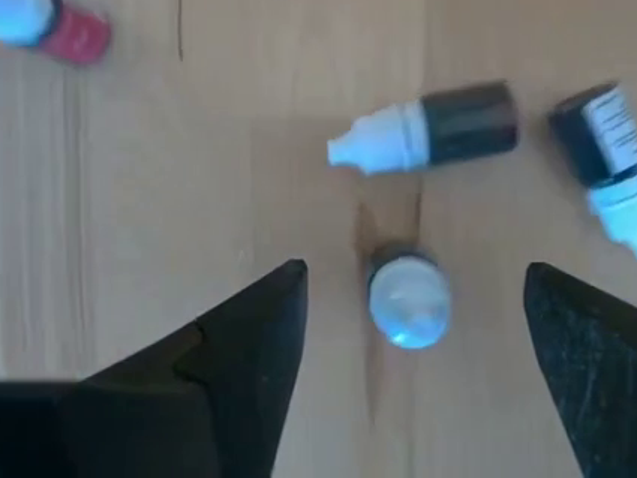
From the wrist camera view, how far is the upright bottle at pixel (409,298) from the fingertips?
0.3 inches
